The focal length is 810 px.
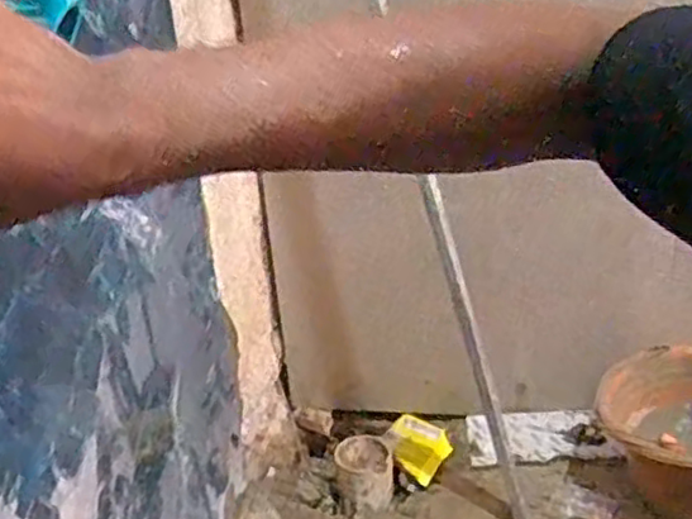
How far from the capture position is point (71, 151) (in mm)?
300

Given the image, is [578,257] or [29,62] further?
[578,257]

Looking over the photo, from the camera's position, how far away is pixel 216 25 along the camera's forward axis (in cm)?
101.2

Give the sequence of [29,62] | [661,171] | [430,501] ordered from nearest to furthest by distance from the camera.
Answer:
[29,62]
[661,171]
[430,501]

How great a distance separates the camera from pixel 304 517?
125.5cm

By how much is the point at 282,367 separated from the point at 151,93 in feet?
3.57

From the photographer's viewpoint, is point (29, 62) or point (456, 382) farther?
point (456, 382)

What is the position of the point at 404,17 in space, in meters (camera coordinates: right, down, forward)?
(0.084, -0.347, 1.149)

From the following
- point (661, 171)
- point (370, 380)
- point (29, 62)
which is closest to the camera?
point (29, 62)

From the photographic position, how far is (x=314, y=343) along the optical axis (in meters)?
1.34

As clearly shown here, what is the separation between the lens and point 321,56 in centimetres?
108.9

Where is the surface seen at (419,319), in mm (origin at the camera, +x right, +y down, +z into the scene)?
(116, 94, 1279)

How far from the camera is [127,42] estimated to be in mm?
753

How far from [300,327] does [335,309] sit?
7.1 cm

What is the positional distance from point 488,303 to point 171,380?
0.51 m

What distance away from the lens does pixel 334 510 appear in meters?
1.27

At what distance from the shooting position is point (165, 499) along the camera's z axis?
2.930 ft

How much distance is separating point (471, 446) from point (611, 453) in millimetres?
213

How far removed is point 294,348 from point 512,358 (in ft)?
1.17

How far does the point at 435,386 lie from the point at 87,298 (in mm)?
757

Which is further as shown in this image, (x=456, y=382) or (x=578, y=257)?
(x=456, y=382)

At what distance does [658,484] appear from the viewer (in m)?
1.18

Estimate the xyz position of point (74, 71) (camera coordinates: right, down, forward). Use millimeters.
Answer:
(-100, -69, 302)
